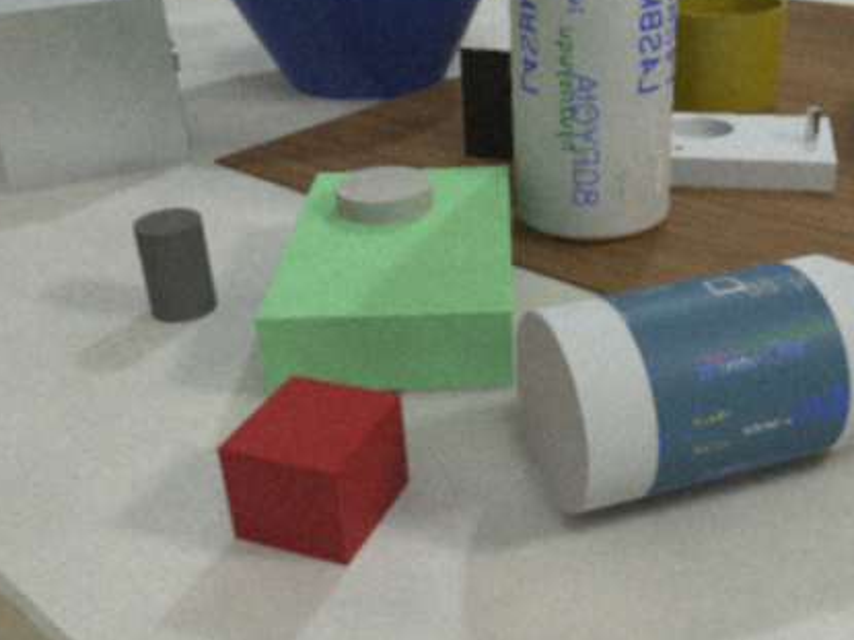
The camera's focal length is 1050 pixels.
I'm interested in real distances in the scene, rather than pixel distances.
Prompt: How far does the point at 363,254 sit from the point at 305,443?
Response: 4 in.

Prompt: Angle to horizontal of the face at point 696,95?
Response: 88°.

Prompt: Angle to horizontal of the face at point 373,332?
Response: 90°.

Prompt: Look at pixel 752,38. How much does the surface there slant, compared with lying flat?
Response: 90°.

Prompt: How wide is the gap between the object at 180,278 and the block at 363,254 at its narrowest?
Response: 1 in.

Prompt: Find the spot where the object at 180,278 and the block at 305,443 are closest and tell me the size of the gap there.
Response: 3 in.

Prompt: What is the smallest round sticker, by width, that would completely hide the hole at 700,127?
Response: 1 in.

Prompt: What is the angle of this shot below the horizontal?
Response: 29°.

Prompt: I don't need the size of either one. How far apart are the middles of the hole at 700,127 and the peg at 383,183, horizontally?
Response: 6 in.

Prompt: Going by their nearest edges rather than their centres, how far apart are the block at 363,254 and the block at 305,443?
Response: 1 in.

